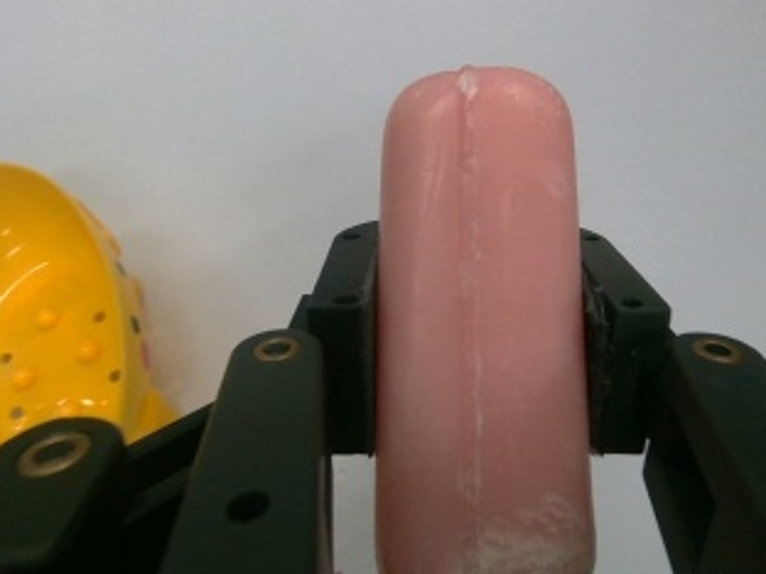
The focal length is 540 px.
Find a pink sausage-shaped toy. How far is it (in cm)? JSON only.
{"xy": [484, 479], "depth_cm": 7.0}
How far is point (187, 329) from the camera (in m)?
0.212
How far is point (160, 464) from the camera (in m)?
0.069
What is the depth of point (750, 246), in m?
0.247
